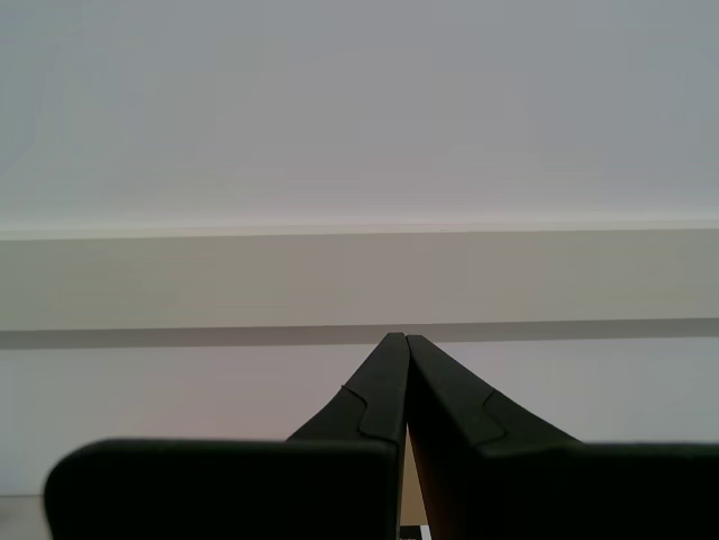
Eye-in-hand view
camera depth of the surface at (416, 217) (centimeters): 49
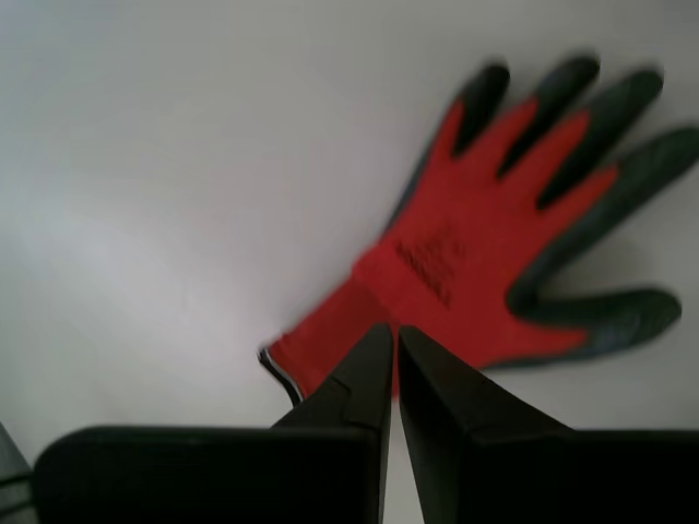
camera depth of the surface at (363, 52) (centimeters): 27
